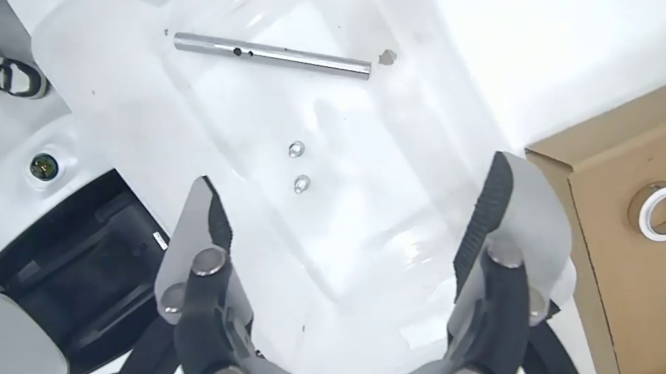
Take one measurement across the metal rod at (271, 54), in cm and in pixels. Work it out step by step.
Physical size: about 15.9 cm
Endpoints: (174, 39), (370, 70)
Size in the image = sqrt((370 - 174)^2 + (70 - 39)^2) = 198 px
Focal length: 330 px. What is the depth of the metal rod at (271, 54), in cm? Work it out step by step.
Depth = focal length * physical size / size in the image = 330 * 15.9 / 198 = 26.5 cm
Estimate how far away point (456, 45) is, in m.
0.259
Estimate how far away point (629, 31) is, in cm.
25.3
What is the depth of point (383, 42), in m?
0.261
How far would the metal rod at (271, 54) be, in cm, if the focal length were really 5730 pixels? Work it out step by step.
Depth = focal length * physical size / size in the image = 5730 * 15.9 / 198 = 460.1 cm
